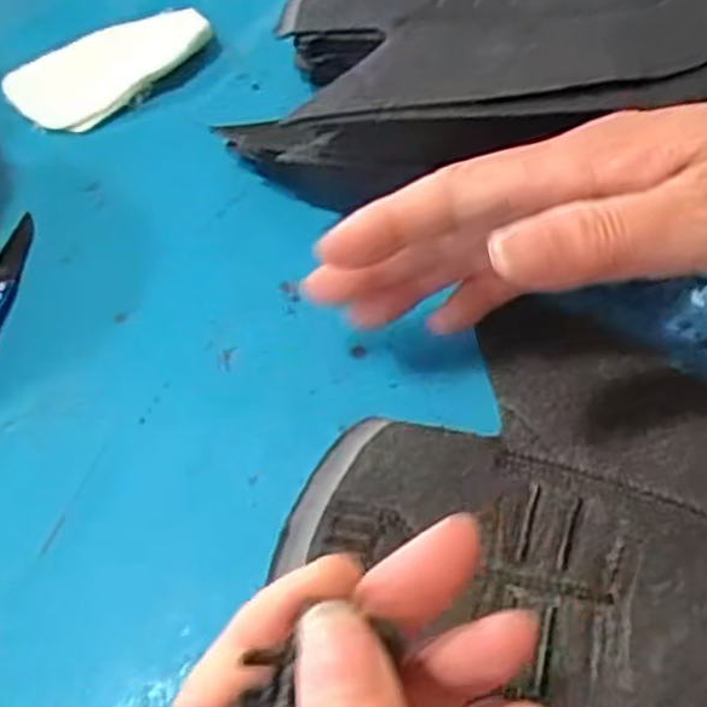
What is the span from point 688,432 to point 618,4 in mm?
155

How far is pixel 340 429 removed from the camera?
283mm

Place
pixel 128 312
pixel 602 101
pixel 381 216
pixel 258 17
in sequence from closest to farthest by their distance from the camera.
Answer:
pixel 381 216 → pixel 602 101 → pixel 128 312 → pixel 258 17

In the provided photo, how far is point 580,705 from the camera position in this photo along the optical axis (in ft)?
0.721

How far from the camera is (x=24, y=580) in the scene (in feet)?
0.860

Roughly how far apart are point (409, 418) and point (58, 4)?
0.324 m

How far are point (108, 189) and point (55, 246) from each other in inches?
1.43

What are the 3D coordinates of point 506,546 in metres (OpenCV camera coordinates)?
(0.045, 0.056, 0.248)

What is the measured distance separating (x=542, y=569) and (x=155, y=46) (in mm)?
314

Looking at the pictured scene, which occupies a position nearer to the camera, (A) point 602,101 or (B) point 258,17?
(A) point 602,101

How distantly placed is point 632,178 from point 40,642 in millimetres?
210

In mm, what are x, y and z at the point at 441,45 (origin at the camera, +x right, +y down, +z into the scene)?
(31, -106, 297)

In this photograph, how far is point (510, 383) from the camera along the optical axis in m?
0.285

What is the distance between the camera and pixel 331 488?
10.50 inches

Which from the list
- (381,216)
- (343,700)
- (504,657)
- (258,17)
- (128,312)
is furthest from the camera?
(258,17)

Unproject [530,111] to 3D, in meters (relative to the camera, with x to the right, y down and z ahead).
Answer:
(0.056, -0.076, 0.269)

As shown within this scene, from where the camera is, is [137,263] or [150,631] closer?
[150,631]

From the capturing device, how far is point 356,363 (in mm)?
300

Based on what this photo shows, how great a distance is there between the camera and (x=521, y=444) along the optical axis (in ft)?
0.881

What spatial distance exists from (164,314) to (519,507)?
152 mm

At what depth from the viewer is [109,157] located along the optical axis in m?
0.380

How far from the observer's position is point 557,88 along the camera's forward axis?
0.271 m

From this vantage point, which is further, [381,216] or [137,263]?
[137,263]
